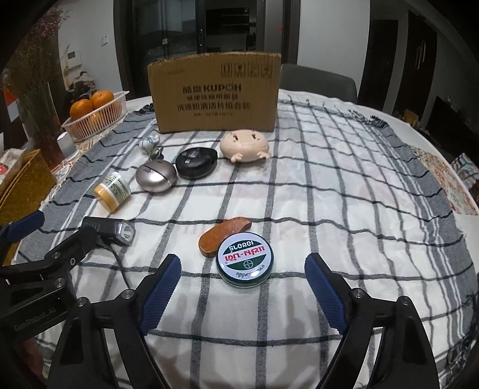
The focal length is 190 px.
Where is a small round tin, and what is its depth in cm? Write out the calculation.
Position in the image: (245, 255)
Opposite edges: (218, 250), (272, 268)
Size in the image = √((272 - 218)² + (268 - 250)²) = 57 px
True size ≈ 4.7 cm
Depth = focal length · true size / size in the image = 190 · 4.7 / 57 = 15.7 cm
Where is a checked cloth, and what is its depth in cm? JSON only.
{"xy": [341, 189], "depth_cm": 22.7}
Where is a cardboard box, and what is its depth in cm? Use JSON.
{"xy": [225, 91], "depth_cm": 26.8}
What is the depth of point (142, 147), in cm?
27.0
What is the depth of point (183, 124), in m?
0.320
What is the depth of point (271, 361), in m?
0.103
